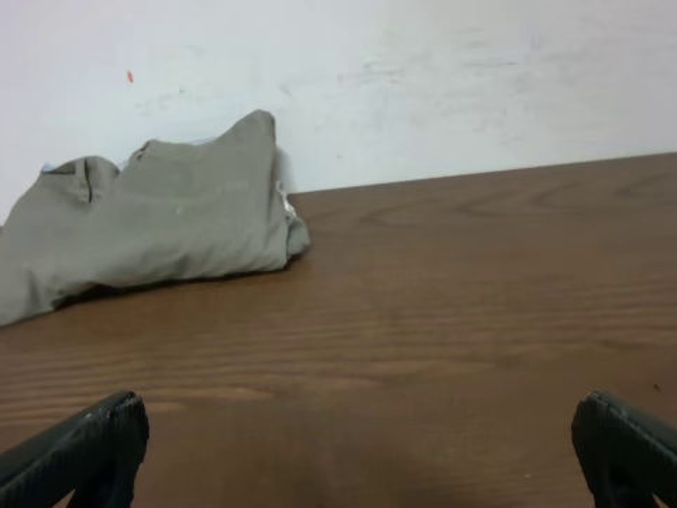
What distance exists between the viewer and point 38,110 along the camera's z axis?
0.55 meters

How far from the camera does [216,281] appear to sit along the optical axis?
0.46 metres

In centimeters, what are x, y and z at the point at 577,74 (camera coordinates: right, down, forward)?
(30.1, -22.6, 55.7)

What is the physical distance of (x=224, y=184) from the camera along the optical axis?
467 millimetres

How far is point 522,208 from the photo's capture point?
520 millimetres

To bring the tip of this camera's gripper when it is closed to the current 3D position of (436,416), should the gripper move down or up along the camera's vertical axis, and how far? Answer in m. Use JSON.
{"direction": "down", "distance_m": 0.072}

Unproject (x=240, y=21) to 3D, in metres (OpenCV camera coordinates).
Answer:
(-0.109, -0.259, 0.516)

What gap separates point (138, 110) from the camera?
1.833ft

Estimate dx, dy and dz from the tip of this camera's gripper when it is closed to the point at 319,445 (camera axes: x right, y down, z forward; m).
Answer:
(-0.016, 0.086, 0.192)

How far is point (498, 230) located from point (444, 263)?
8.5cm

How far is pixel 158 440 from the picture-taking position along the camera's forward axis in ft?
1.00

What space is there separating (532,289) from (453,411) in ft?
0.50

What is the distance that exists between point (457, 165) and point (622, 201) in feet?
0.67

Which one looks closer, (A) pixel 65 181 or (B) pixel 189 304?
(B) pixel 189 304

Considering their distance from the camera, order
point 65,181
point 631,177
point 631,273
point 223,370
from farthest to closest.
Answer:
point 631,177
point 65,181
point 631,273
point 223,370

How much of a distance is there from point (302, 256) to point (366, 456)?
0.25 metres

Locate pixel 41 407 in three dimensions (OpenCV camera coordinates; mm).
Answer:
(-216, 112, 343)

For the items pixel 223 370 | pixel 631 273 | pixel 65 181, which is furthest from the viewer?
pixel 65 181

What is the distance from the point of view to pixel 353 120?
1.884 ft

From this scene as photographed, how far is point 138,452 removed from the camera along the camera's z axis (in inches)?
3.78

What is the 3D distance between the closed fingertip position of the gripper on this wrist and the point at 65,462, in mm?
52

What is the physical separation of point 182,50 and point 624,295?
51.9 centimetres

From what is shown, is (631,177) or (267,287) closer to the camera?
(267,287)

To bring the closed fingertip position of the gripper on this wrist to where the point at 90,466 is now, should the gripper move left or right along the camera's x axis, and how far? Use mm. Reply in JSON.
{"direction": "left", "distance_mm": 46}

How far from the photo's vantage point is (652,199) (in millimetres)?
507

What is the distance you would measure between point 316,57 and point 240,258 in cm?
26.2

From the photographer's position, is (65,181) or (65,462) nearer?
(65,462)
